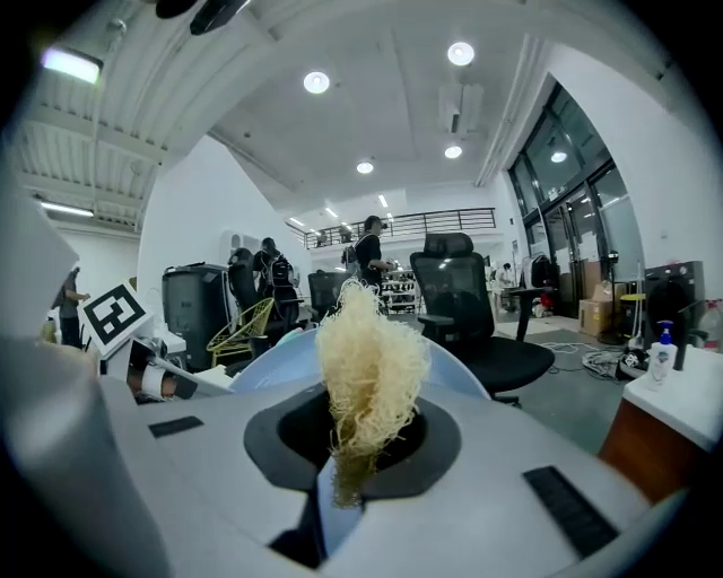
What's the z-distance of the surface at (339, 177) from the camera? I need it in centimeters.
578.8 cm
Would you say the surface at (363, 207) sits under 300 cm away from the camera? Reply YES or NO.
NO
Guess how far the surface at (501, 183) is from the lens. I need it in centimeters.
368.3 cm
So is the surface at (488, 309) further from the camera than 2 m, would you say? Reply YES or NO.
NO
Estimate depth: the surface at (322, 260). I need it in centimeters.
662.5 cm
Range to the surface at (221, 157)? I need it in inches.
83.9 in
